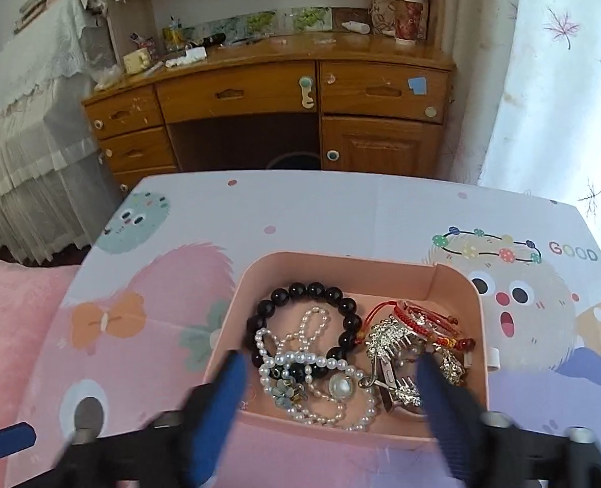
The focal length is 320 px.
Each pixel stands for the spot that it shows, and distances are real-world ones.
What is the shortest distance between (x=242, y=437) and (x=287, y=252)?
5.69 inches

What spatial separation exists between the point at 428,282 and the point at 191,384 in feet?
0.681

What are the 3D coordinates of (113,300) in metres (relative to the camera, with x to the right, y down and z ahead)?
(-0.204, 0.054, 0.291)

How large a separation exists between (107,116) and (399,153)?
978 millimetres

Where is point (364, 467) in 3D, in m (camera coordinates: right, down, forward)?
(0.040, 0.148, 0.166)

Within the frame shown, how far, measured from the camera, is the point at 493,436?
56 millimetres

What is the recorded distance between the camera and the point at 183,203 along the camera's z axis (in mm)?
388

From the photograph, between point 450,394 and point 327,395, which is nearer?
point 450,394

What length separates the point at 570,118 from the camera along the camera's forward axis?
31.9 cm

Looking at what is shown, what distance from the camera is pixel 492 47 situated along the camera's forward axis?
42.8 cm

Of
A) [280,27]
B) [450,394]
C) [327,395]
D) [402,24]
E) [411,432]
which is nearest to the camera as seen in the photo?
[450,394]

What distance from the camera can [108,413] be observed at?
20.5cm

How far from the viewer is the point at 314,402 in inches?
7.92

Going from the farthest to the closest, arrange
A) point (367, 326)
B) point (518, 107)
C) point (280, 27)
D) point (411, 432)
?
point (280, 27), point (518, 107), point (367, 326), point (411, 432)

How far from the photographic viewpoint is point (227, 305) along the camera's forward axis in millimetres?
272

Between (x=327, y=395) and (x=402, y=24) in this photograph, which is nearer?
(x=327, y=395)

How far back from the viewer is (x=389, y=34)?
2.945 feet

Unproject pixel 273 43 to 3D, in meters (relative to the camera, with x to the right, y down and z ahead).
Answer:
(-0.101, -0.654, 0.861)

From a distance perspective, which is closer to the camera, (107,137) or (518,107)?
(518,107)

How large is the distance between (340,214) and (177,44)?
127.6 centimetres

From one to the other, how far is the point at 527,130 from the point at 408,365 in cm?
44.2

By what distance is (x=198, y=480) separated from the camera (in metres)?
0.061

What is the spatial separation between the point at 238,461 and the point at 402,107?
0.827 metres
